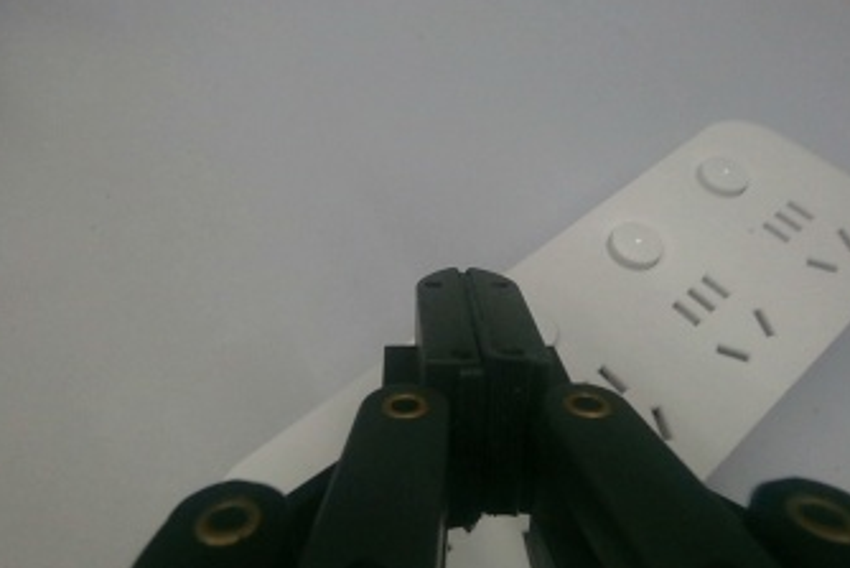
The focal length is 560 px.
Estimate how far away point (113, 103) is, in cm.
23.2
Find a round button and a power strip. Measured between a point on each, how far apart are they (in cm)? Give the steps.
Round button: pixel (634, 245), depth: about 15.1 cm
Power strip: pixel (696, 291), depth: about 14.5 cm
Difference across the image: about 1.8 cm
Depth difference = 15.1 - 14.5 = 0.6 cm
Straight-line distance = sqrt(difference across the image^2 + depth difference^2) = sqrt(1.8^2 + 0.6^2) = 1.9 cm
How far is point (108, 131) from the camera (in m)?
0.22
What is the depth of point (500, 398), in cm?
7.5
